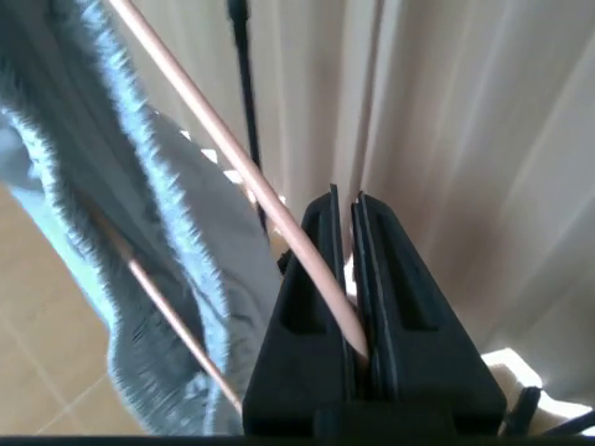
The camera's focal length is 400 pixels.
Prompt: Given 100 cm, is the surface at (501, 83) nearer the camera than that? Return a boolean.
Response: true

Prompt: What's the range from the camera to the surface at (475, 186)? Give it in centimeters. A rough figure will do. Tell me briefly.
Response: From the lens, the surface at (475, 186) is about 71 cm away.

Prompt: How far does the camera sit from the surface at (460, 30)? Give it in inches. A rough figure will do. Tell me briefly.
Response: The camera sees the surface at (460, 30) at a depth of 22 in.

